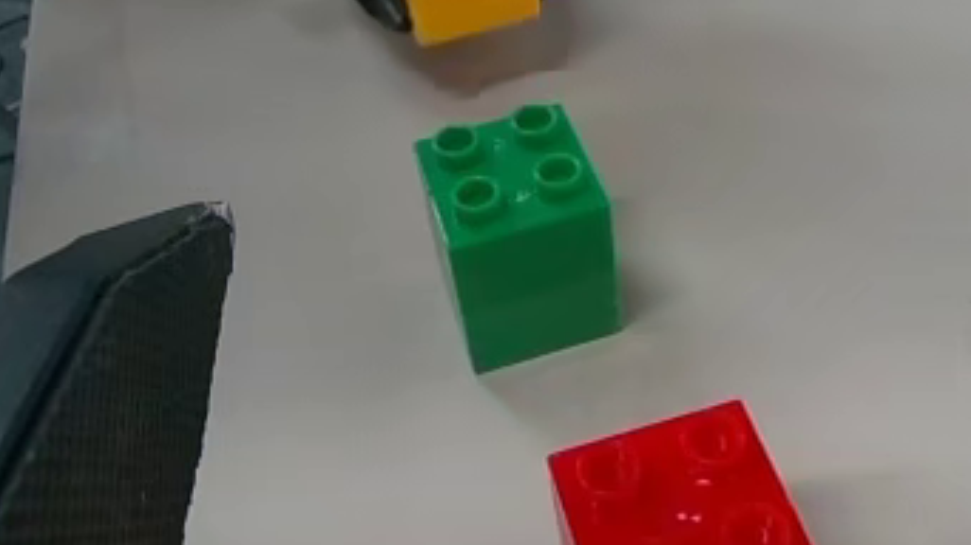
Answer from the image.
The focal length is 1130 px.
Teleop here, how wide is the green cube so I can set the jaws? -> 30 mm.
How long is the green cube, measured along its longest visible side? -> 45 mm.
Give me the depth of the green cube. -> 200 mm.
